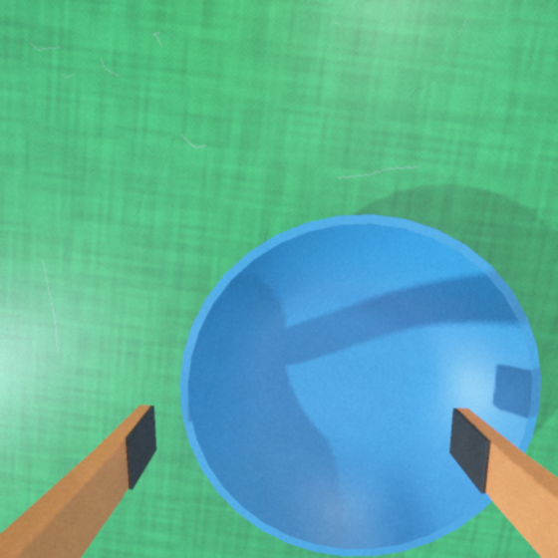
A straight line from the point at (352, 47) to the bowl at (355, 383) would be 0.139 m long.
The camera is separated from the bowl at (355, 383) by 0.131 m.
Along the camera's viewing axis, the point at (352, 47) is 0.121 m out.
